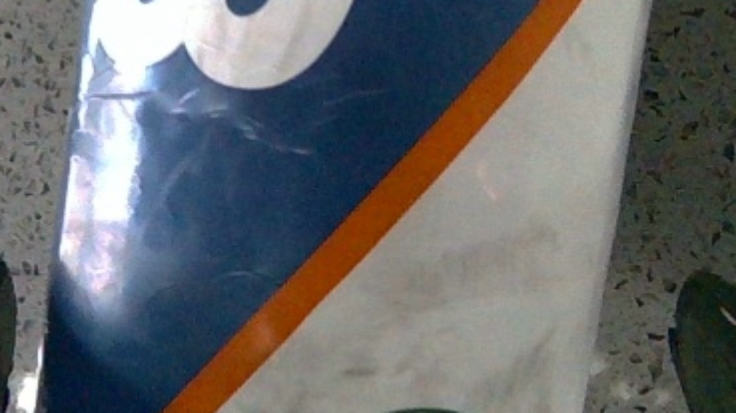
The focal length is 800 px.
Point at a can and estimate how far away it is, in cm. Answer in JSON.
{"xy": [368, 104], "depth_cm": 7.1}
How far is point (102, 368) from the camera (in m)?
0.079
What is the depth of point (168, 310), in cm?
7.6
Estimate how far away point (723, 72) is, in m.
0.127
